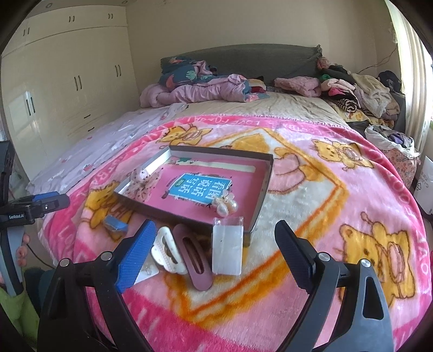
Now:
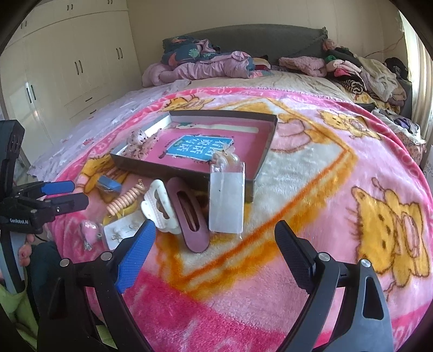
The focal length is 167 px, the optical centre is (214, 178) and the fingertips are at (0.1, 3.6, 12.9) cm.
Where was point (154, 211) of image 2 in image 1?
[163, 256]
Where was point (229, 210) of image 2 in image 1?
[229, 257]
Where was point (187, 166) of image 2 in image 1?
[191, 213]
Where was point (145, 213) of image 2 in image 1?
[155, 258]
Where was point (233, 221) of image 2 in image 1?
[233, 266]
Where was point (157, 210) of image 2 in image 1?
[166, 255]
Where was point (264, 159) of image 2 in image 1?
[261, 205]
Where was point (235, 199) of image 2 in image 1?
[235, 249]
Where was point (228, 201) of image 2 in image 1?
[229, 250]
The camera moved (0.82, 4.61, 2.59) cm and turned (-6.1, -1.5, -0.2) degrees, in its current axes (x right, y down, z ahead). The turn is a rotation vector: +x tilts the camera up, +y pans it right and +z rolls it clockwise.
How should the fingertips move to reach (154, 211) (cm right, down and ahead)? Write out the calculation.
Match in image 1: (163, 256)
Lens distortion: too large to triangulate
Depth by eye ≈ 19.7 cm
Right of the camera ≈ -7.5 cm
Down from the camera ≈ 4.2 cm
Offset = (right, down, depth) − fingertips = (-7.5, 4.2, 19.7) − (0.1, 3.6, 12.9) = (-7.6, 0.6, 6.8) cm
Would the fingertips close on that exact spot? no
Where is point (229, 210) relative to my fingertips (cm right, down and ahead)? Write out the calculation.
Match in image 1: (229, 257)
Lens distortion: too large to triangulate
Depth by eye ≈ 18.4 cm
Right of the camera = (x − centre x) × depth ÷ focal length = (229 − 214) × 18.4 ÷ 167 = 1.7 cm
Down from the camera = (y − centre y) × depth ÷ focal length = (210 − 178) × 18.4 ÷ 167 = 3.5 cm
Offset = (right, down, depth) − fingertips = (1.7, 3.5, 18.4) − (0.1, 3.6, 12.9) = (1.6, -0.1, 5.5) cm
Would the fingertips close on that exact spot? no
